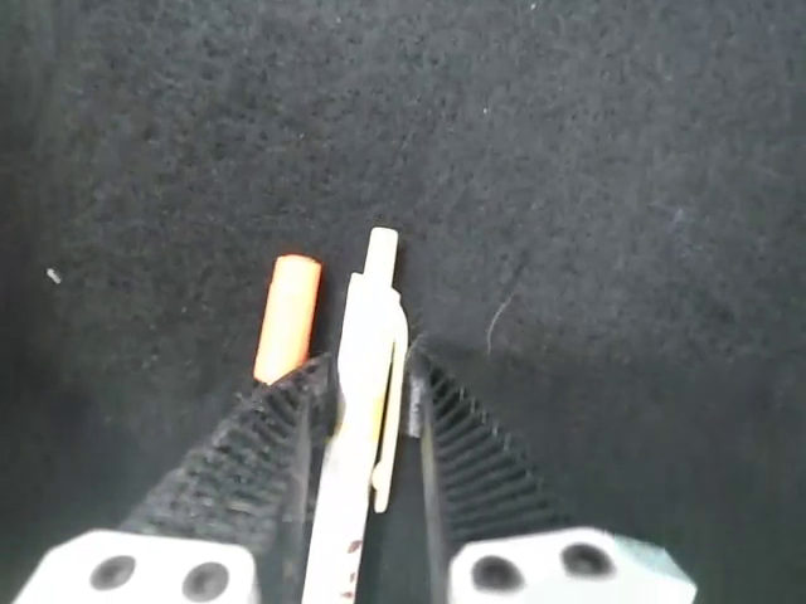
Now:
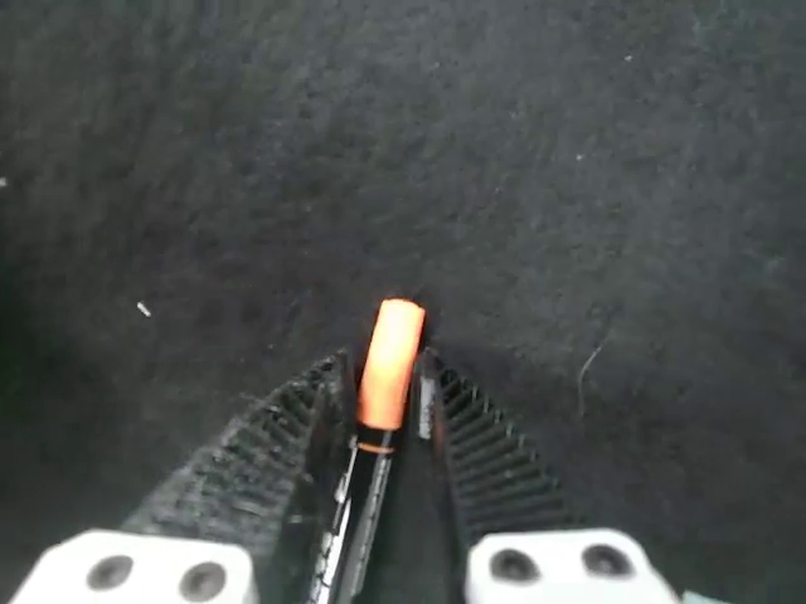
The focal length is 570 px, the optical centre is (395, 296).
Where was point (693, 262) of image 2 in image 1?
[600, 215]
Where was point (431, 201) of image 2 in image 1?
[338, 161]
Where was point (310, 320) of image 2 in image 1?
[221, 285]
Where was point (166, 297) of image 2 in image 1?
[75, 266]
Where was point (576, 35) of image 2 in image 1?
out of view
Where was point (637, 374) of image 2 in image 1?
[547, 329]
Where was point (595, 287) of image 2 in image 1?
[504, 244]
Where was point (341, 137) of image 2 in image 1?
[245, 97]
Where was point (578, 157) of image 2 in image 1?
[485, 112]
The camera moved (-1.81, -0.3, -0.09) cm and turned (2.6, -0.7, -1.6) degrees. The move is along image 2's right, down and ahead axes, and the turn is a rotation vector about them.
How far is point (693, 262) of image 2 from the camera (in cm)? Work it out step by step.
Same point in image 1: (600, 215)
Lens distortion: small
With the camera's turn undone = (600, 215) rotated by (-2.6, 0.7, 1.6) degrees = (609, 247)
Shift in x = 609 - 693 = -84 px
Pixels from centre = 609 - 395 = 214 px
Depth = (focal length × move right - pixels from centre × move ahead) / shift = (570 × (-1.81) - 214 × (-0.09)) / (-84) = (-1031.7 - (-19.26)) / (-84) = -1012.44 / (-84) = 12.1 cm
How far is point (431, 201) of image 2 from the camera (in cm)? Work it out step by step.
Same point in image 1: (338, 161)
Lens distortion: small
With the camera's turn undone = (338, 161) rotated by (-2.6, 0.7, 1.6) degrees = (349, 187)
Shift in x = 349 - 431 = -82 px
Pixels from centre = 349 - 395 = -46 px
Depth = (focal length × move right - pixels from centre × move ahead) / shift = (570 × (-1.81) - (-46) × (-0.09)) / (-82) = (-1031.7 - 4.14) / (-82) = -1035.84 / (-82) = 12.6 cm
